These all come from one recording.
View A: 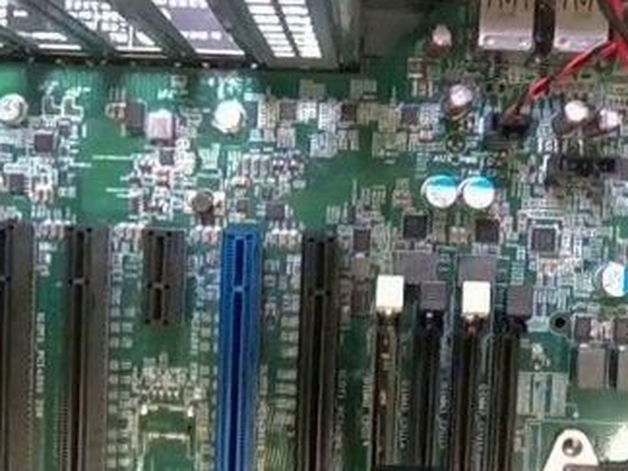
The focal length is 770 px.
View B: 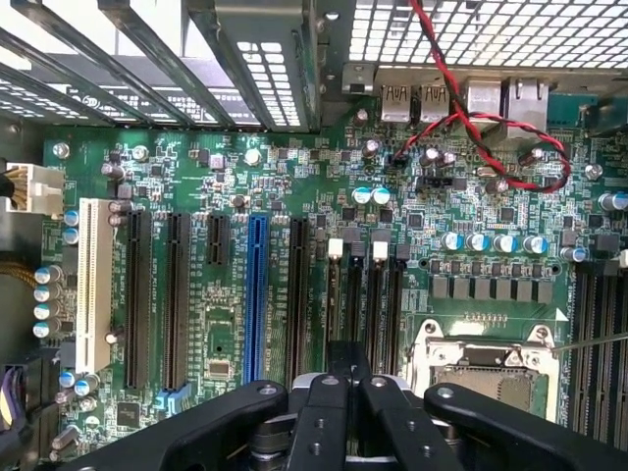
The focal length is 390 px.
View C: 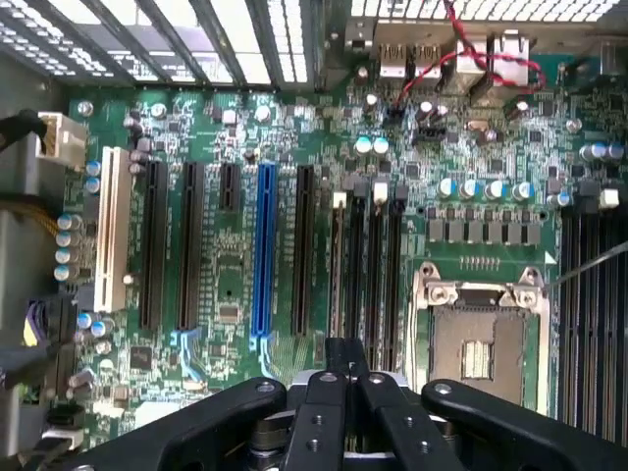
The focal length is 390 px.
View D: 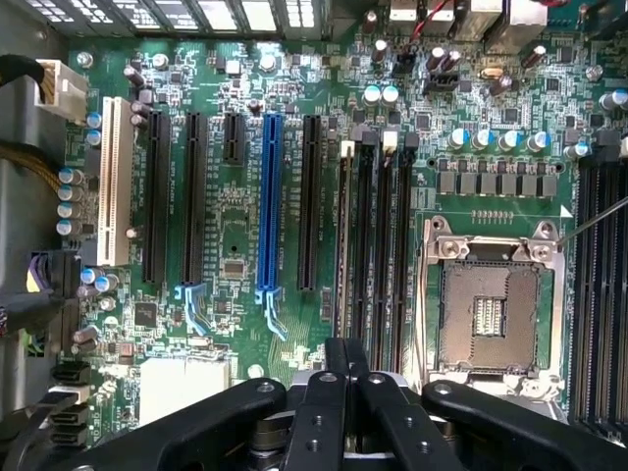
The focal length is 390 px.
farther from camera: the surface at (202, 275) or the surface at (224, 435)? The surface at (202, 275), I'd say.
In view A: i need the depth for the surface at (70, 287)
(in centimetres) Roughly 19.6 cm.
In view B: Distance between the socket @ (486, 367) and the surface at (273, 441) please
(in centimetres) 13.6 cm
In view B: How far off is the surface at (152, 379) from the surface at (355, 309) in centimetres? Roughly 11.3 cm.
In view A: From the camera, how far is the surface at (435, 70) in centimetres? The surface at (435, 70) sits about 19.9 cm away.
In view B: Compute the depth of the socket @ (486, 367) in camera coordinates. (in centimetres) Close to 19.2 cm.
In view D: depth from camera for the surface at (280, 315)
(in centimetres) Its depth is about 20.6 cm.
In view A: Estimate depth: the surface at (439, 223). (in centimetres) About 19.9 cm.
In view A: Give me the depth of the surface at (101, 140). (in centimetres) Around 20.6 cm.
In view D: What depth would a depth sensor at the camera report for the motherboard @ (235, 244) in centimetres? 20.7 cm, roughly.
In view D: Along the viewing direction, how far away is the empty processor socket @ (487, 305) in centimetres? It's 20.0 cm away.
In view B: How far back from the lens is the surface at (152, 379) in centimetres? The surface at (152, 379) sits about 20.1 cm away.
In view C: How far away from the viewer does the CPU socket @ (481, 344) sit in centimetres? It's 20.6 cm away.
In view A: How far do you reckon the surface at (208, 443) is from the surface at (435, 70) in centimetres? 11.5 cm or so.
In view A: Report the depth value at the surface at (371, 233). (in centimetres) Looks like 20.0 cm.
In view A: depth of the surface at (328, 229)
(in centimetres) 20.1 cm.
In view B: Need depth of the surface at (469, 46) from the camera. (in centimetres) It's 14.1 cm away.
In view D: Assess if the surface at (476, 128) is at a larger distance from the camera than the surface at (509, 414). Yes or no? Yes
